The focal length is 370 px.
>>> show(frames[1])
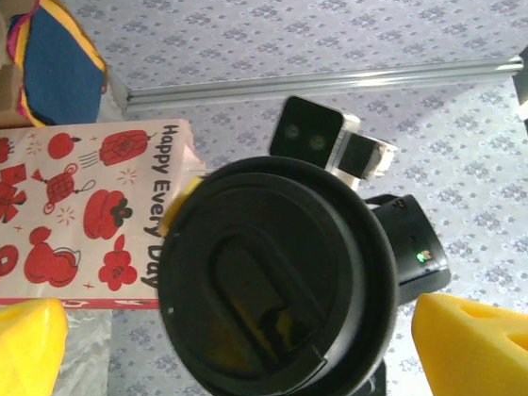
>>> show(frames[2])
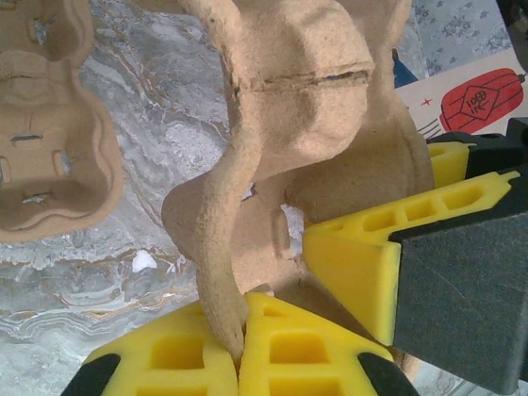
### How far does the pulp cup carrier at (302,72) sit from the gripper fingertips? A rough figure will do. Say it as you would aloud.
Sixty-one millimetres

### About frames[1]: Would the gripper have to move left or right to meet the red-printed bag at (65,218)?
Left

